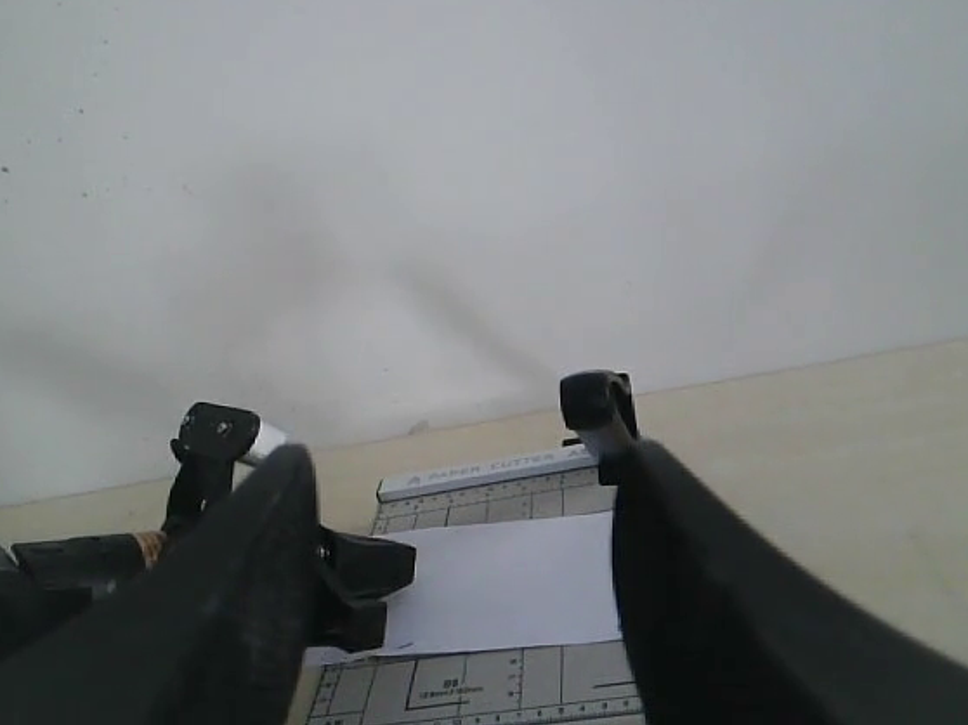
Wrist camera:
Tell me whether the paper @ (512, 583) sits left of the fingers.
no
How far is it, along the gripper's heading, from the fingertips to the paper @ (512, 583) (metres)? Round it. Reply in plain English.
The approach depth from the fingertips to the paper @ (512, 583) is about 0.30 metres.
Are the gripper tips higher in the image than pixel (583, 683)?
Yes.
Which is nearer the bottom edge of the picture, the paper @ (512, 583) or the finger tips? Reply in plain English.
The paper @ (512, 583) is closer to the bottom edge than the finger tips.
